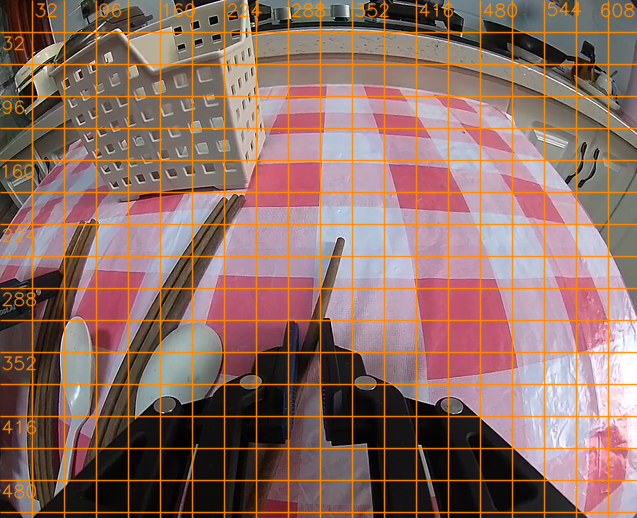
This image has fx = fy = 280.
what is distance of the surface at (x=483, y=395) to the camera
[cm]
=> 10.5 centimetres
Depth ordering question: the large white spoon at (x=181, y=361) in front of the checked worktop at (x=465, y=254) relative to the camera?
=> yes
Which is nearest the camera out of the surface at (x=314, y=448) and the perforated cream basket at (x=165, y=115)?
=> the surface at (x=314, y=448)
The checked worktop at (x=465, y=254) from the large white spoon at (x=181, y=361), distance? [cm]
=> 17.2 centimetres
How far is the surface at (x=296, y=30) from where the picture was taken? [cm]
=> 29.3 centimetres
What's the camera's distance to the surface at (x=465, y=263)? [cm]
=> 15.4 centimetres
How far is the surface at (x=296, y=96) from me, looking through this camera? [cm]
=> 33.6 centimetres
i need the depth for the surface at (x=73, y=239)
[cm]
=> 17.7 centimetres
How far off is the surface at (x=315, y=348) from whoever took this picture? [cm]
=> 12.8 centimetres
